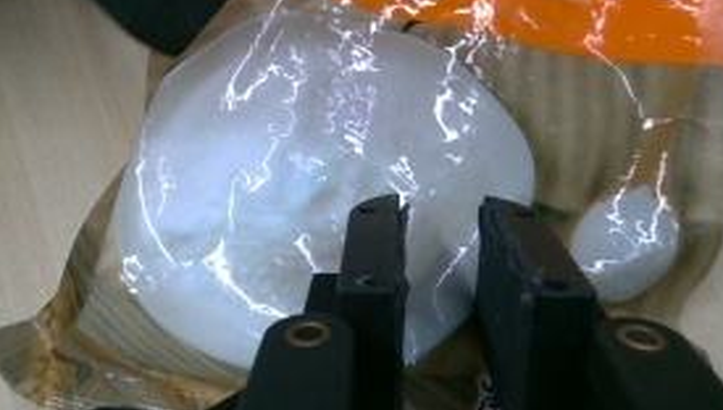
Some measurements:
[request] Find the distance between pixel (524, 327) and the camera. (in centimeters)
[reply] Approx. 7.1 cm
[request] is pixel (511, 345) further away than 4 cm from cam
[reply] Yep
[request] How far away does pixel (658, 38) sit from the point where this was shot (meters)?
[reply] Approx. 0.116 m
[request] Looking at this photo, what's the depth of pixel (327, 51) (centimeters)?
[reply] Approx. 12.0 cm
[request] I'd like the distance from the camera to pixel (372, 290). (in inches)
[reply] Approx. 2.8 in
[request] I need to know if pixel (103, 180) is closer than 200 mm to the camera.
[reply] Yep
